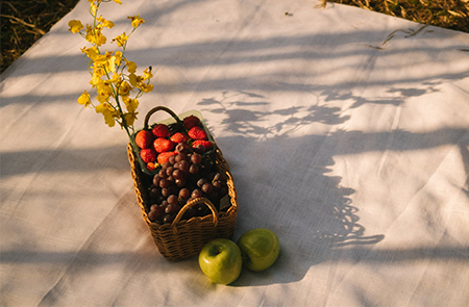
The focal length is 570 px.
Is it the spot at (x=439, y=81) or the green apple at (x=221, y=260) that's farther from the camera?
spot at (x=439, y=81)
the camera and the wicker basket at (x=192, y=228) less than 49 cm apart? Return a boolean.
false
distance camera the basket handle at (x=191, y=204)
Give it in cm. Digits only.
95.7
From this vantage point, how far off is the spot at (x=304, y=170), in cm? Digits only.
120.9
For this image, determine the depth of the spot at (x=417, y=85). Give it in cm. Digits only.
135.3
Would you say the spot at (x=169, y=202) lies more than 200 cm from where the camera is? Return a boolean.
false
